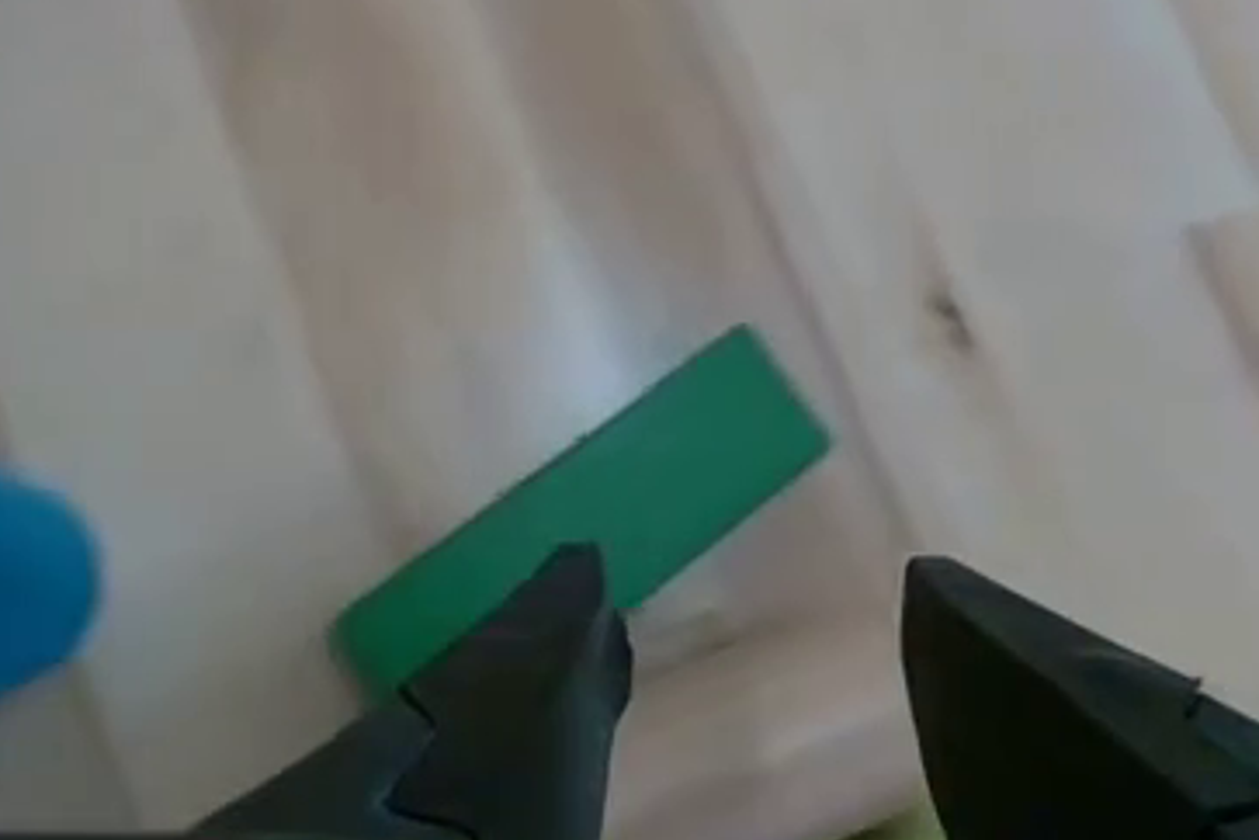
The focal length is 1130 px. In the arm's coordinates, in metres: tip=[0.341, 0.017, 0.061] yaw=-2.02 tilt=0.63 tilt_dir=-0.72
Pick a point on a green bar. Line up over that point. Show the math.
Green bar: at (587, 508)
Spot straight below the gripper: (653, 630)
Gap right in the image ≈ -0.012 m
Gap up in the image ≈ 0.016 m
Image right, in the arm's axes = (cos(yaw), sin(yaw)) = (cos(-2.02), sin(-2.02)) = (-0.434, -0.901)
Image up, in the arm's axes = (-sin(yaw), cos(yaw)) = (0.901, -0.434)
Move = gap right × image right + gap up × image up = -0.012 × (-0.434, -0.901) + 0.016 × (0.901, -0.434) = (0.020, 0.004) m
New position = tip + move = (0.341, 0.017) + (0.020, 0.004) = (0.361, 0.021) m
Distance to move = √(0.020² + 0.004²) = 0.02040 m
Lined up before the move (within 0.02 m)? 0.02040 ≥ 0.02, so no
